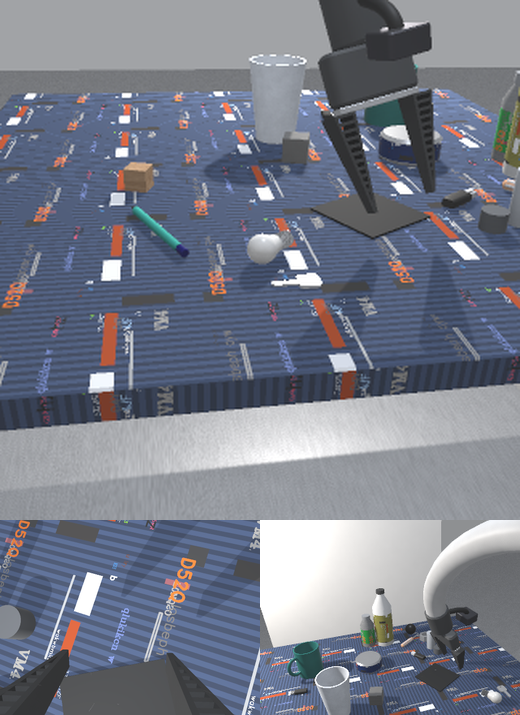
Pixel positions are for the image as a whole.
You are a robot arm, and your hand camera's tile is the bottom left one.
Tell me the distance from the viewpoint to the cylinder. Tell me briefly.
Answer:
Approximately 7.1 inches.
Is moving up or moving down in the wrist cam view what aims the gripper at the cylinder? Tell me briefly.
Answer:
Go up.
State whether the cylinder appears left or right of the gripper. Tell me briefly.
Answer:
From what I can see, left.
